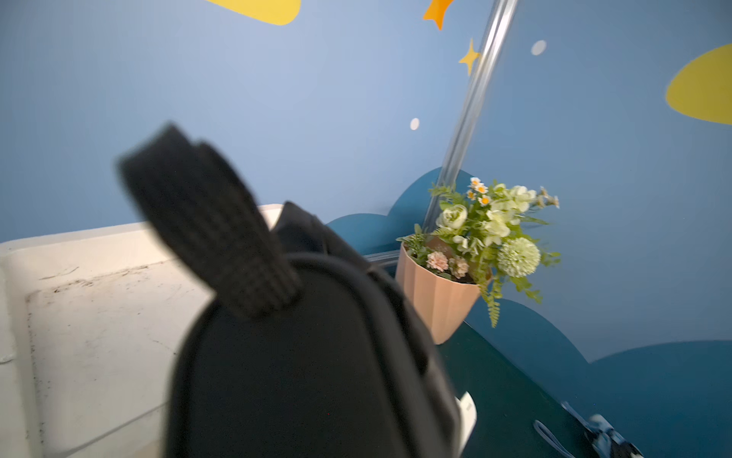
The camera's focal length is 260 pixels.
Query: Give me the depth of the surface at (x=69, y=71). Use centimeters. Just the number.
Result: 29.2
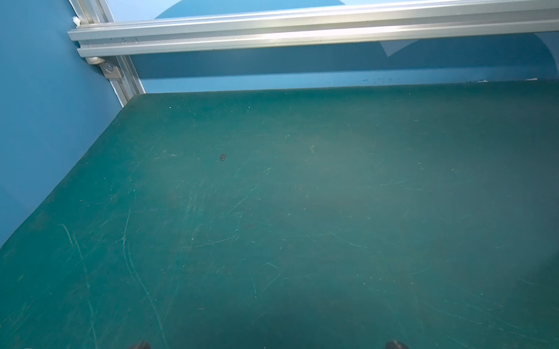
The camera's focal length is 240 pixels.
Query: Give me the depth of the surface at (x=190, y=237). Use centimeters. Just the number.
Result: 20.2
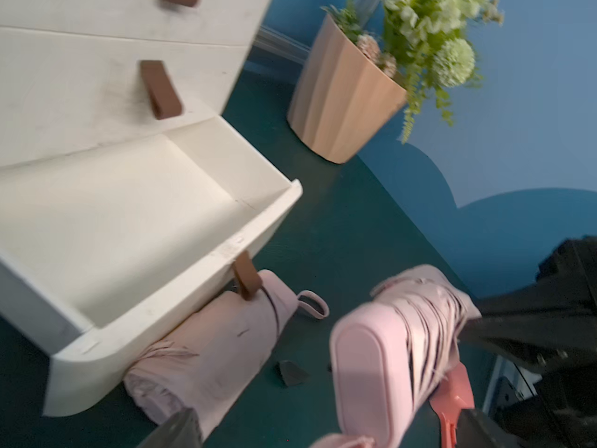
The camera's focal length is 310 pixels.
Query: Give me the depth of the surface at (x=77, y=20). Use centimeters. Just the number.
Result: 16.6
